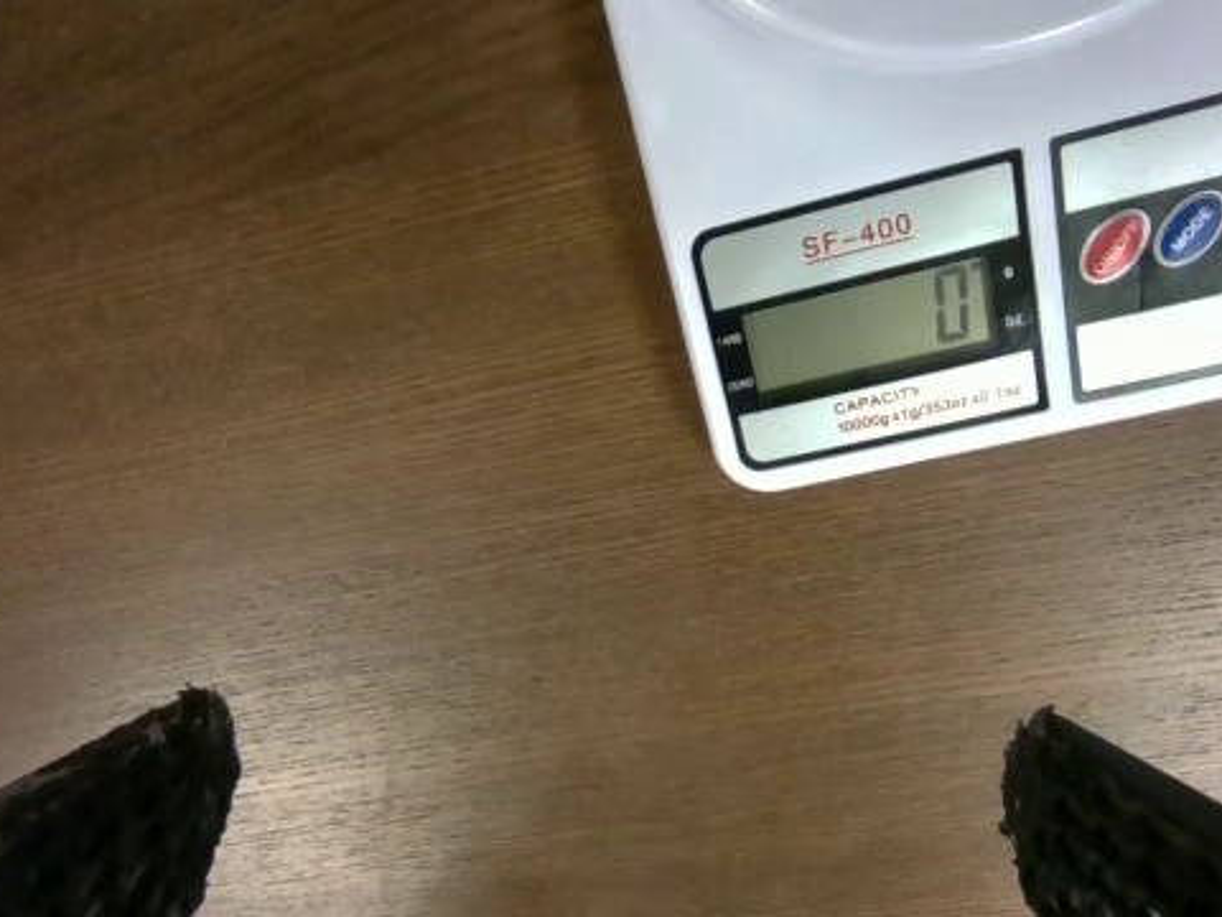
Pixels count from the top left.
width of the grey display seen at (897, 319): 18 mm
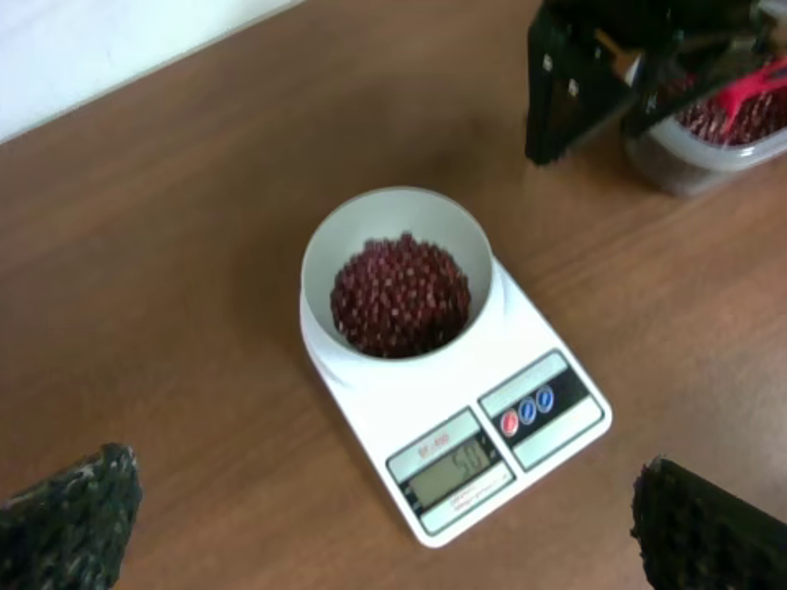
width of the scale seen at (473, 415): 152 mm
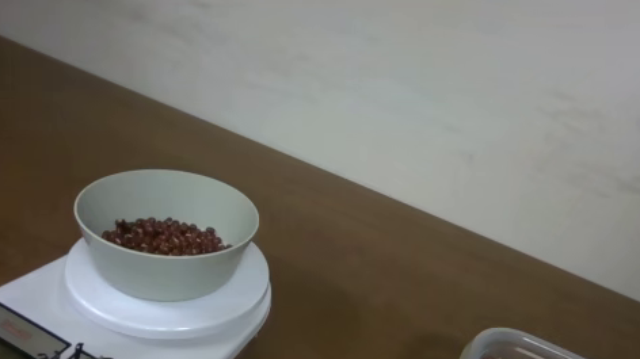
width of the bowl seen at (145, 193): 111 mm
